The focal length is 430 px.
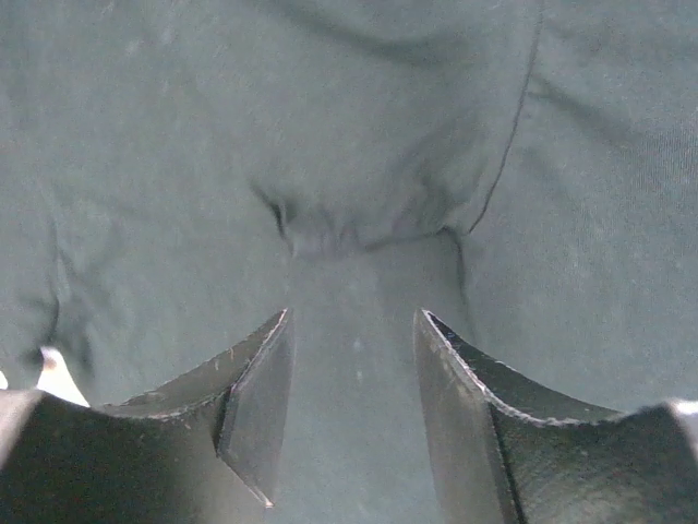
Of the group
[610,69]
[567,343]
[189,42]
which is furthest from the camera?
[567,343]

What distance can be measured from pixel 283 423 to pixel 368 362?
108 mm

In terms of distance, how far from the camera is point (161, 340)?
0.812 feet

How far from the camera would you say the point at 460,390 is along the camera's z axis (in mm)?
85

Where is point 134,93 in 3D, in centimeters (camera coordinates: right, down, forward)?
(-10.3, -8.1, 19.6)

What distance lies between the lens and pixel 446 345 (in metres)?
0.11

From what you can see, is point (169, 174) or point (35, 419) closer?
point (35, 419)

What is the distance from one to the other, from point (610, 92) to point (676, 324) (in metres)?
0.11

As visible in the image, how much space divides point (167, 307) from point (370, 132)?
14.7cm

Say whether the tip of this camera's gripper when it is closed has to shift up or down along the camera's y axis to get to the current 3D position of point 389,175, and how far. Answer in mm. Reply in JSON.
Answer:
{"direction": "up", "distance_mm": 59}

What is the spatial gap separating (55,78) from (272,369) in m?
0.19

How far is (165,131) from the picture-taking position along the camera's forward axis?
20.1cm

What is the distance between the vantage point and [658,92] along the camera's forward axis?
16.1cm

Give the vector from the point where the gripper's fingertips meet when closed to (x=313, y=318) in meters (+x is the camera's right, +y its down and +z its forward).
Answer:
(-0.022, 0.008, 0.075)

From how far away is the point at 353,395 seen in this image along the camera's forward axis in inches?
9.40

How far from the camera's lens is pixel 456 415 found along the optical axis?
88 mm

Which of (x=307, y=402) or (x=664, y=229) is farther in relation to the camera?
(x=307, y=402)

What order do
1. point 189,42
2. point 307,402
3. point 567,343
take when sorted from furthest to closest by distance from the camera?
point 307,402 > point 567,343 > point 189,42

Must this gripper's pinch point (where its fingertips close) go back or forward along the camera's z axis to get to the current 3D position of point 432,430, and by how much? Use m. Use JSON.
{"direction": "back", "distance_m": 0.032}

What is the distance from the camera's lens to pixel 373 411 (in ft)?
0.79

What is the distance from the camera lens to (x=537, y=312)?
20.2 cm

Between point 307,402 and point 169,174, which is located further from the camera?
point 307,402

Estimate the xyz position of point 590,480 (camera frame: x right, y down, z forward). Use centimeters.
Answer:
(2.4, 2.2, 4.4)

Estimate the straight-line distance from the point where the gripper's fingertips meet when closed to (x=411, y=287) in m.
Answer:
0.07

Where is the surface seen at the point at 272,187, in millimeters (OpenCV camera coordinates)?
(-40, -38, 202)

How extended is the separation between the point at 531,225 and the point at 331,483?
7.72 inches

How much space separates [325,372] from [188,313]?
0.08 m
